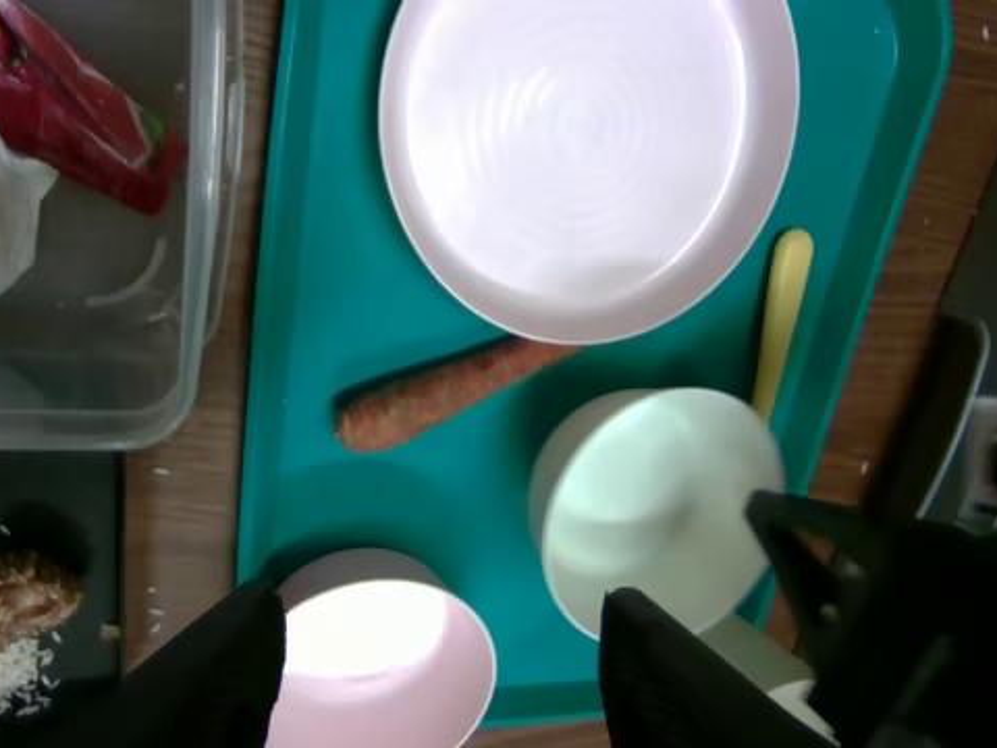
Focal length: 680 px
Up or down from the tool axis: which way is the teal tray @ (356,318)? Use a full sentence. To aim directly at the teal tray @ (356,318), the end effector must shift, in its own frame, down.
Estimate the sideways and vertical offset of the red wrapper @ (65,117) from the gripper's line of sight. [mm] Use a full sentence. The end effector points straight at the red wrapper @ (65,117) after shifting 127 millimetres to the left and 51 millimetres up.
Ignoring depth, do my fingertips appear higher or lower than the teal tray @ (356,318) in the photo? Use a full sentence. The fingertips are lower in the photo.
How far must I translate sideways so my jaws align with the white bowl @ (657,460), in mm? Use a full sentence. Lining my fingers up with the white bowl @ (657,460) takes a sideways move of 102 millimetres to the right.
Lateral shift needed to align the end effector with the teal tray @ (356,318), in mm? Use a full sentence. The lateral shift required before the jaws line up with the teal tray @ (356,318) is 38 millimetres to the left.
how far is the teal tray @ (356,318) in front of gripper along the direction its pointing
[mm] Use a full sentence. Counting only the direction the gripper points, the teal tray @ (356,318) is ahead of the jaw tips by 207 millimetres.
